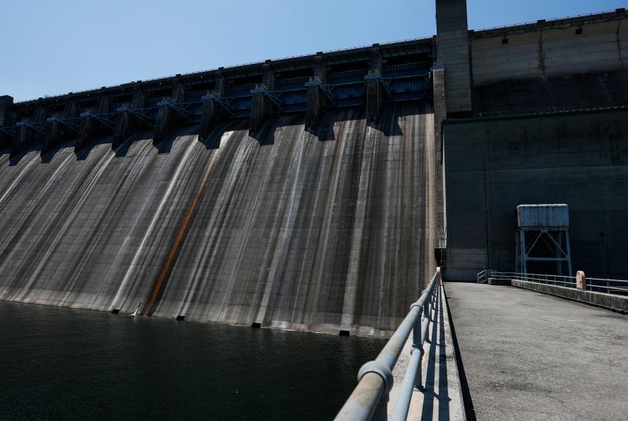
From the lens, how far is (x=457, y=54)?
2871 centimetres

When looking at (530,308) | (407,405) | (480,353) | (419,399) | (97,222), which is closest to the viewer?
(407,405)

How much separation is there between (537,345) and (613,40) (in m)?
30.2

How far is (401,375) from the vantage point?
4.81 metres

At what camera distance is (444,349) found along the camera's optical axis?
20.6ft

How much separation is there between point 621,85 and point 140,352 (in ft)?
106

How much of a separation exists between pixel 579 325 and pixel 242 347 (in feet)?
36.4

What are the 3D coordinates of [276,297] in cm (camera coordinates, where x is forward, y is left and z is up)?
(2147, 207, -461)

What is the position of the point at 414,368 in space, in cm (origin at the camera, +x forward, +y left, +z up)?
(309, -73, -117)

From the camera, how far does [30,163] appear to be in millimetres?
38906

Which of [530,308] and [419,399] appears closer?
[419,399]

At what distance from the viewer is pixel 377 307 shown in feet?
66.4

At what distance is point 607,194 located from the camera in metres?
21.5

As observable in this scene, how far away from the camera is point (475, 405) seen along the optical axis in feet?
14.0

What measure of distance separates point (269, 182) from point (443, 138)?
1131 cm

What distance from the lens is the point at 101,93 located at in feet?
136

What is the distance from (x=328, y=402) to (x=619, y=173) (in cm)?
1973

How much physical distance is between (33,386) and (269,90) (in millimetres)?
28579

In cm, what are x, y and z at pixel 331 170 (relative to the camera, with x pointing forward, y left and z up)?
(2744, -109, 270)

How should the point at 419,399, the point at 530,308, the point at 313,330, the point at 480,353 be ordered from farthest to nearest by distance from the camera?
the point at 313,330
the point at 530,308
the point at 480,353
the point at 419,399

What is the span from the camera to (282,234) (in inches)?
959

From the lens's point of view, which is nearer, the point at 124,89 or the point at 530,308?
the point at 530,308

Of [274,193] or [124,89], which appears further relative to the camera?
[124,89]
